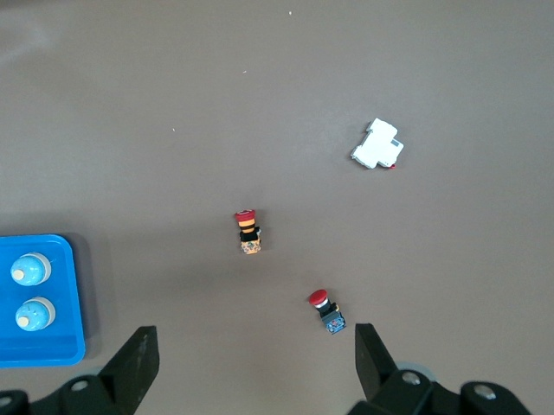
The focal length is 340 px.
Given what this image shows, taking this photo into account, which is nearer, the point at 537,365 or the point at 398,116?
the point at 398,116

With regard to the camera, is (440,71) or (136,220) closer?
(440,71)

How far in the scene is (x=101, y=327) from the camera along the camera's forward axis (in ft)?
2.221

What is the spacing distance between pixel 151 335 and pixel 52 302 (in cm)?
67.9

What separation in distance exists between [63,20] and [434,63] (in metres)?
0.672

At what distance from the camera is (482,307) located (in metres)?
0.631

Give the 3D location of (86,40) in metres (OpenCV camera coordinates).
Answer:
(-0.351, -0.310, 0.608)

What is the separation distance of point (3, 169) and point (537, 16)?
39.72 inches

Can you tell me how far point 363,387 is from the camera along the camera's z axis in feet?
0.430

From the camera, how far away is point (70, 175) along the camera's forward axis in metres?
0.641

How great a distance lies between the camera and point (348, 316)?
647 millimetres

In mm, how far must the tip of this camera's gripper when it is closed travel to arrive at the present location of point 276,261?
479

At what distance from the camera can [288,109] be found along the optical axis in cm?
60.5

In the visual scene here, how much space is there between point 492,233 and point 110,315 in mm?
756

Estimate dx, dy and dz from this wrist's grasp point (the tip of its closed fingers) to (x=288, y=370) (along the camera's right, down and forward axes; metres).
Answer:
(0.031, 0.264, 0.504)

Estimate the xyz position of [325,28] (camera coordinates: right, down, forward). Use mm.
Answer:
(81, -316, 584)

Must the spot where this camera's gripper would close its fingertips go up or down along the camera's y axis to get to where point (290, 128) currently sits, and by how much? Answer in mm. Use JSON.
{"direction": "up", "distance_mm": 206}

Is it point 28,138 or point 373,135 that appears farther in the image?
point 28,138

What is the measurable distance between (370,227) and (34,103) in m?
0.674

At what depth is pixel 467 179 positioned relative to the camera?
604mm

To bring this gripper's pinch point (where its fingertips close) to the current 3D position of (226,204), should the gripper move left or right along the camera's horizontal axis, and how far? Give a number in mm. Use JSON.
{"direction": "left", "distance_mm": 88}

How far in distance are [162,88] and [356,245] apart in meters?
0.461

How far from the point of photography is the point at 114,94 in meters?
0.617

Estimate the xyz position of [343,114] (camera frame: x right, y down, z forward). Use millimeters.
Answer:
(116, -170, 601)

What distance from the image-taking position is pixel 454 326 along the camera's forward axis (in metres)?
0.639
